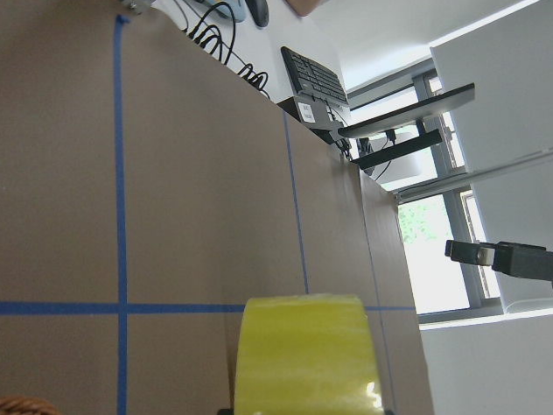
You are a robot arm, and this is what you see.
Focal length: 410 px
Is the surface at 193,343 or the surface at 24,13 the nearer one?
surface at 24,13
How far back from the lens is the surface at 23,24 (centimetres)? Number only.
37.5
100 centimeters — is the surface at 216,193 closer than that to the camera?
Yes
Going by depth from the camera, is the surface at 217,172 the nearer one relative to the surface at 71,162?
No
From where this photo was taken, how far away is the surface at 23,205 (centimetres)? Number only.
33.2
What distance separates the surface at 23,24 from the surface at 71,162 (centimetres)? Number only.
13.4
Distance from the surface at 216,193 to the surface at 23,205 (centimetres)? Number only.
26.5
